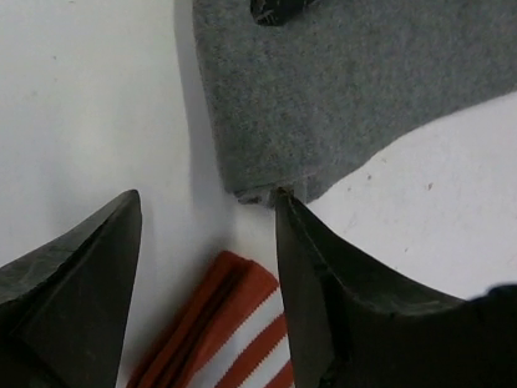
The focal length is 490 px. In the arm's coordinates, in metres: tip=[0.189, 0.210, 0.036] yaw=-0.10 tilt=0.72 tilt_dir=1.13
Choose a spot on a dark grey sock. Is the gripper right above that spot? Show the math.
Dark grey sock: at (488, 1)
Going straight down, the gripper lands at: (185, 177)
Offset right in the picture ≈ 0.119 m
Offset up in the picture ≈ 0.063 m
Picture right, in the arm's axes = (cos(yaw), sin(yaw)) = (cos(-0.10), sin(-0.10)) = (0.995, -0.100)
Picture up, in the arm's axes = (-sin(yaw), cos(yaw)) = (0.100, 0.995)
Move = offset right × picture right + offset up × picture up = 0.119 × (0.995, -0.100) + 0.063 × (0.100, 0.995) = (0.125, 0.051) m
Target = tip + move = (0.189, 0.210) + (0.125, 0.051) = (0.314, 0.261) m
Length of the move = √(0.125² + 0.051²) = 0.135 m
Lined up (within 0.02 m)? 0.135 ≥ 0.02, so no
